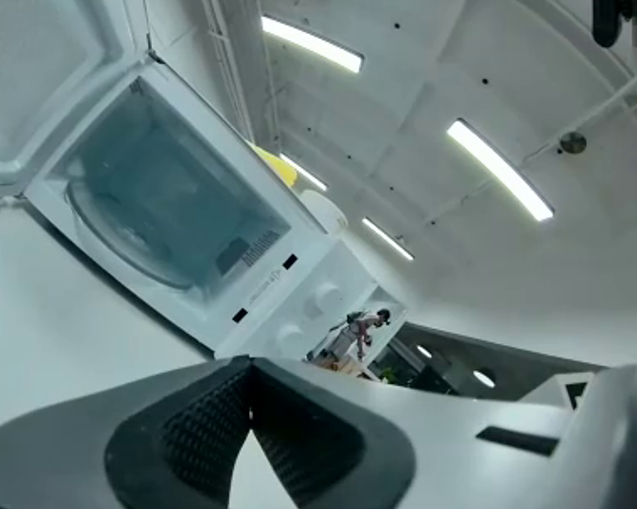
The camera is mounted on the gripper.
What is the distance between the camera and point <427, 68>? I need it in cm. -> 227.6
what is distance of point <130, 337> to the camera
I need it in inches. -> 8.5
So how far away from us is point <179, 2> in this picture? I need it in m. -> 1.780
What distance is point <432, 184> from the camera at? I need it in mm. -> 3659
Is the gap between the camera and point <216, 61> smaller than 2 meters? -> no
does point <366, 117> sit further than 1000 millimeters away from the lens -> yes
